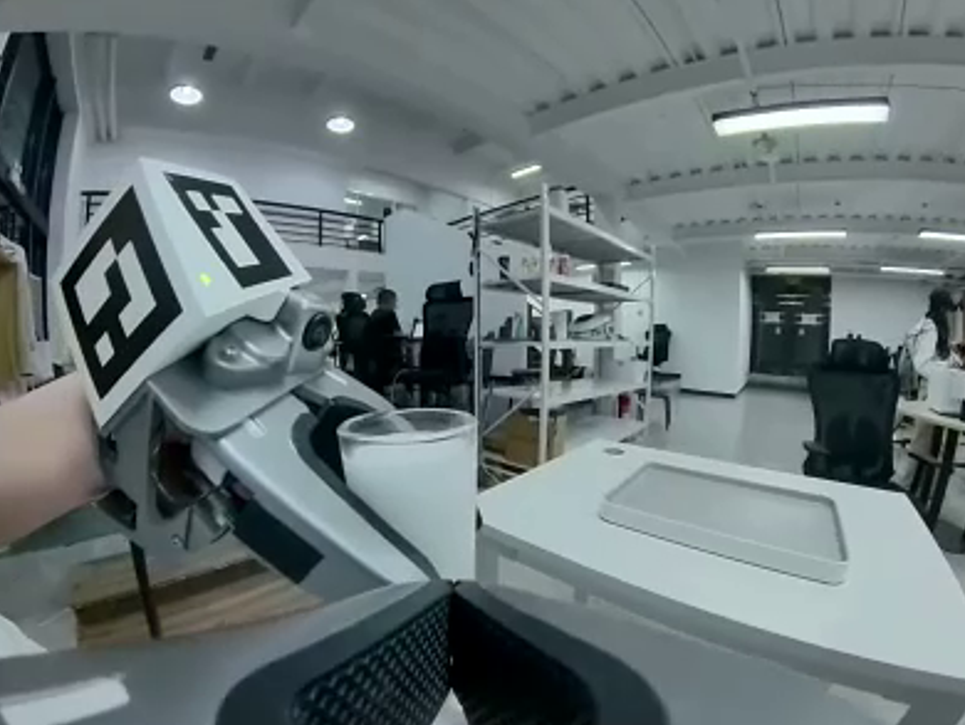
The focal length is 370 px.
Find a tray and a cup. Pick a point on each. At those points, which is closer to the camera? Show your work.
Tray: pixel (723, 513), depth ≈ 49.7 cm
Cup: pixel (409, 481), depth ≈ 13.4 cm
Comparison: 13.4 < 49.7
Closer to the camera: cup
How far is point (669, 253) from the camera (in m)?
5.668
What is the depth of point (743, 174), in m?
2.795
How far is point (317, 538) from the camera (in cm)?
11.7
